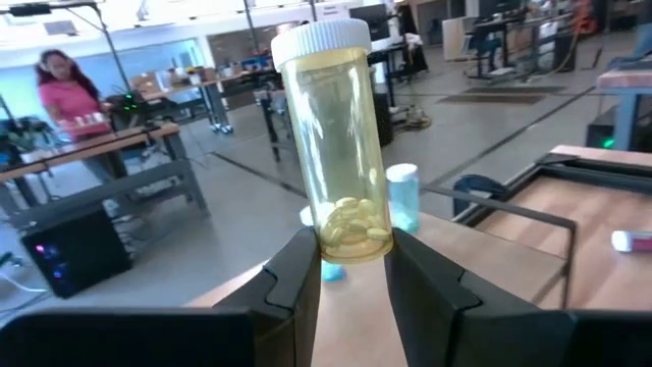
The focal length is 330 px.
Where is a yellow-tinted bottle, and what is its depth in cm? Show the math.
Pixel: (341, 153)
Opposite edges: (316, 22), (368, 259)
Apparent size = sqrt((368 - 316)^2 + (259 - 22)^2) = 243 px
True size ≈ 6.7 cm
Depth = focal length * true size / apparent size = 330 * 6.7 / 243 = 9.1 cm
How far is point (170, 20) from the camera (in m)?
4.661
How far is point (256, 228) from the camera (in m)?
2.588
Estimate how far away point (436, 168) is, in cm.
288.2
